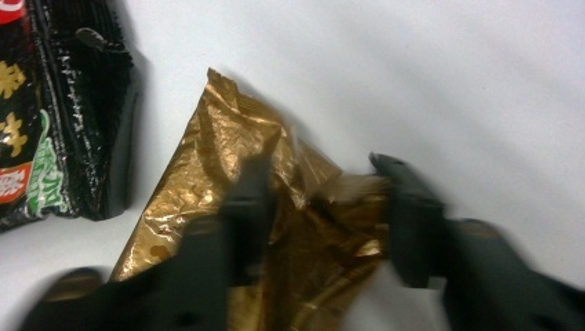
Report the depth value at the spot at (483, 95). Reply in plain English.
It's roughly 11.7 cm from the lens.
What is the distance between the camera and the spot at (195, 124)? Reply in plain English.
9.2 cm.
Can you tell how far the spot at (31, 51) is from the camera? Reply in plain English.
Roughly 12.8 cm.
